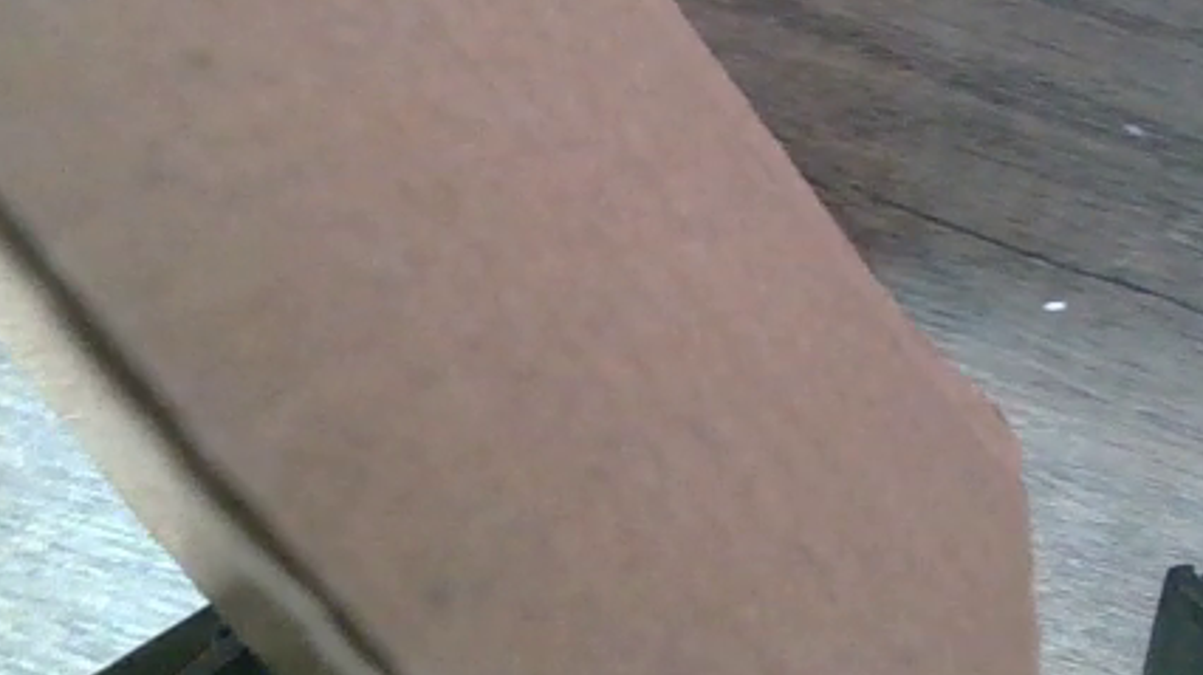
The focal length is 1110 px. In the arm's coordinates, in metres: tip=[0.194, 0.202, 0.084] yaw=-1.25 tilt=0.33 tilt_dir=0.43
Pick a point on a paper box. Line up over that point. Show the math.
Paper box: at (481, 269)
Going straight down, the gripper lands at: (747, 638)
Error right in the picture ≈ -0.018 m
Error up in the picture ≈ 0.034 m
Picture right, in the arm's axes = (cos(yaw), sin(yaw)) = (cos(-1.25), sin(-1.25)) = (0.315, -0.949)
Picture up, in the arm's axes = (-sin(yaw), cos(yaw)) = (0.949, 0.315)
Move = error right · picture right + error up · picture up = -0.018 · (0.315, -0.949) + 0.034 · (0.949, 0.315) = (0.027, 0.028) m
Goal = tip + move = (0.194, 0.202) + (0.027, 0.028) = (0.221, 0.230) m
Distance to move = √(0.027² + 0.028²) = 0.039 m
Lined up to begin with (within 0.02 m)? 0.039 ≥ 0.02, so no
